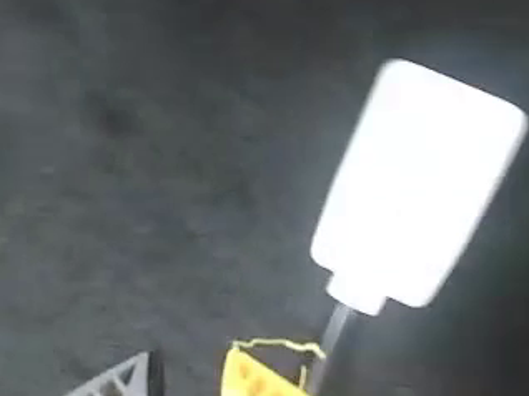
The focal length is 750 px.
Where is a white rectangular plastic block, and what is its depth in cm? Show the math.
Position in the image: (418, 187)
Endpoints: (360, 309), (461, 81)
Size in pixels = √((461 - 360)² + (309 - 81)²) = 249 px
Real size ≈ 6.0 cm
Distance = focal length · real size / size in pixels = 750 · 6.0 / 249 = 18.1 cm
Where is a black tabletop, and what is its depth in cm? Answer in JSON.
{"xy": [97, 20], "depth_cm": 18.5}
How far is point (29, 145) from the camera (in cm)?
19.5
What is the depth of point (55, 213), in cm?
19.9
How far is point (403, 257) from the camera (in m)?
0.184
